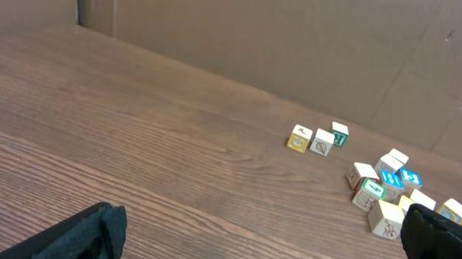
jaw tips to the butterfly cube located at (371, 192) forward along the gripper's pointing direction: 21.8 centimeters
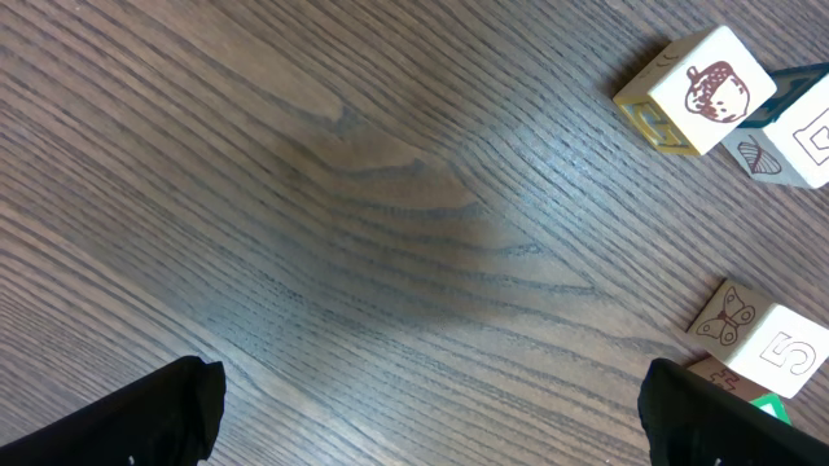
jaw tips to the butterfly cube located at (767, 342) forward along the gripper's pointing direction: 5.4 centimeters
